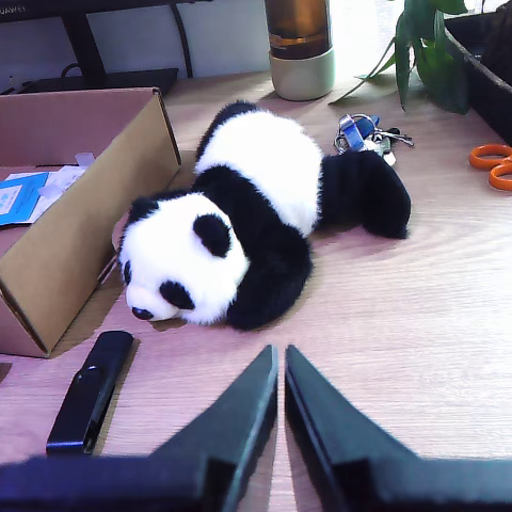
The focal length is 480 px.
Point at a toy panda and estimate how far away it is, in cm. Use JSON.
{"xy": [243, 225], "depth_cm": 25.9}
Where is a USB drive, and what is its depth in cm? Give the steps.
Location: (91, 390)
Edges: (69, 385), (110, 402)
Size in the image = sqrt((110 - 69)^2 + (402 - 385)^2) = 44 px
True size: about 2.2 cm
Depth = focal length * true size / size in the image = 480 * 2.2 / 44 = 24.0 cm
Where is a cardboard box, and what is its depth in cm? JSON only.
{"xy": [74, 203], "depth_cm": 28.2}
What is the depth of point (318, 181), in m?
0.30
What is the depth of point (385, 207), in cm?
30.7
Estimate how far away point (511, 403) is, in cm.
21.7
